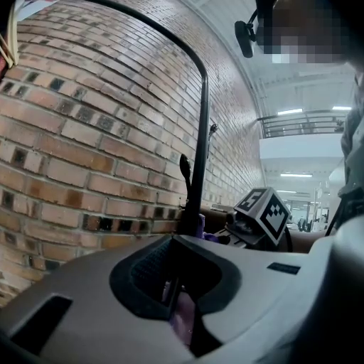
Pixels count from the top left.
Operator: Tell me the distance between the camera and the pole located at (202, 142).
[A] 16 in
[B] 9 in
[C] 5 in
Robot: B
Operator: What's the z-distance of the spot at (125, 232) from the camera?
[A] 13 in
[B] 23 in
Robot: A
Operator: Quick one: depth of the spot at (142, 181)?
[A] 2 in
[B] 14 in
[C] 4 in
[D] 7 in
Robot: B
Operator: distance camera the spot at (248, 203)
[A] 7 in
[B] 4 in
Robot: A
Operator: how far is it the spot at (248, 203) to the pole located at (202, 142)
[A] 6 in
[B] 3 in
Robot: A
Operator: What's the camera depth reading for the spot at (186, 82)?
[A] 20 in
[B] 11 in
[C] 39 in
[D] 6 in
Robot: A
